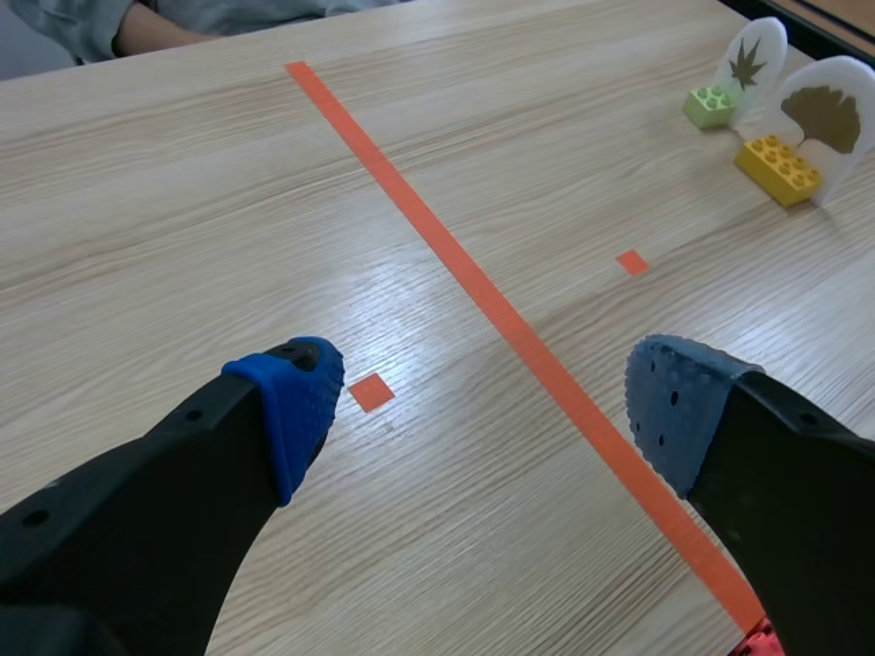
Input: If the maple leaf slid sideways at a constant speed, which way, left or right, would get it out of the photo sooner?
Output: right
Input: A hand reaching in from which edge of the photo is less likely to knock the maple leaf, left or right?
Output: left
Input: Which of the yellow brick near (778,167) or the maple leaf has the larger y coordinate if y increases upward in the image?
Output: the maple leaf
